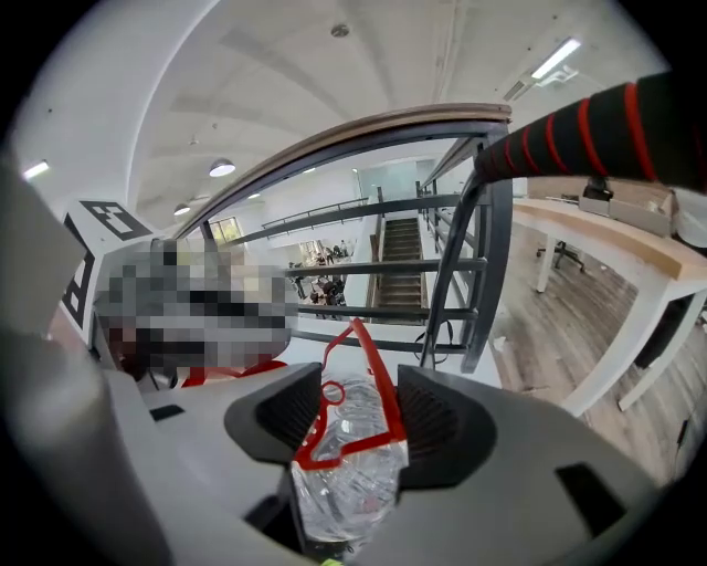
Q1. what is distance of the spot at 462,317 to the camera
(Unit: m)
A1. That's 0.511 m.

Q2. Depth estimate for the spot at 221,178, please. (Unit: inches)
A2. 180.3 in or so.

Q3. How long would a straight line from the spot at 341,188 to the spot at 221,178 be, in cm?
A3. Estimated: 469.5 cm.

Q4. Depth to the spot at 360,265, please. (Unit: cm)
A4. Maybe 54.9 cm.

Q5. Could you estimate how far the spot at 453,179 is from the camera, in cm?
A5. 456.5 cm, roughly.

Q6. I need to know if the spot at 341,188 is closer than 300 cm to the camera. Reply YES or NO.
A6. NO

